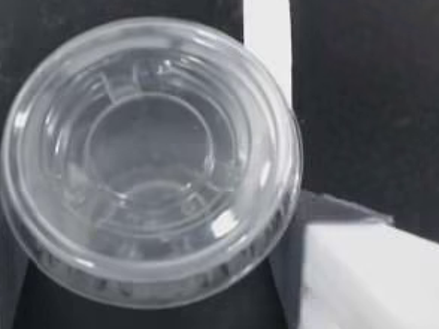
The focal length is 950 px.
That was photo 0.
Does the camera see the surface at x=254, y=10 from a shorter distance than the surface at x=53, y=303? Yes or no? no
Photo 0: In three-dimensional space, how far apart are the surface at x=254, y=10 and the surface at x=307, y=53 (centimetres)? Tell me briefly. Approximately 1.4cm.
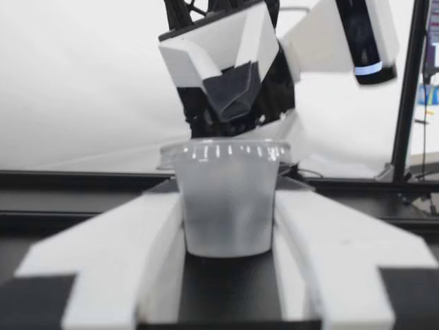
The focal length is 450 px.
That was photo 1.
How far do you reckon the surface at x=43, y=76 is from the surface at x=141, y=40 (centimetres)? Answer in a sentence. The distance is about 18.9cm.
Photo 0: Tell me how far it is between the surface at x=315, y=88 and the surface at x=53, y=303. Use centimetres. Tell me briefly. About 6.2cm.
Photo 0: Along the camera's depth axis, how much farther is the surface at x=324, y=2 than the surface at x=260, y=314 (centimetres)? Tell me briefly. About 3.0cm further away.
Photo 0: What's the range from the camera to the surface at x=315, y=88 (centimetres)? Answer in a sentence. The depth is 17.8cm.
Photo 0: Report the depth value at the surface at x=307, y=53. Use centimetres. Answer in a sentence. It's about 18.2cm away.
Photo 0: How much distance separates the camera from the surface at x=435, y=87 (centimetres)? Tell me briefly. Maybe 17.9cm.
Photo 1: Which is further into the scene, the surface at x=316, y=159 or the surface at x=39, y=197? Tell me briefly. the surface at x=316, y=159
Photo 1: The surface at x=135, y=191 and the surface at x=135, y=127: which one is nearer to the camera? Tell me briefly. The surface at x=135, y=191, by the look of it.
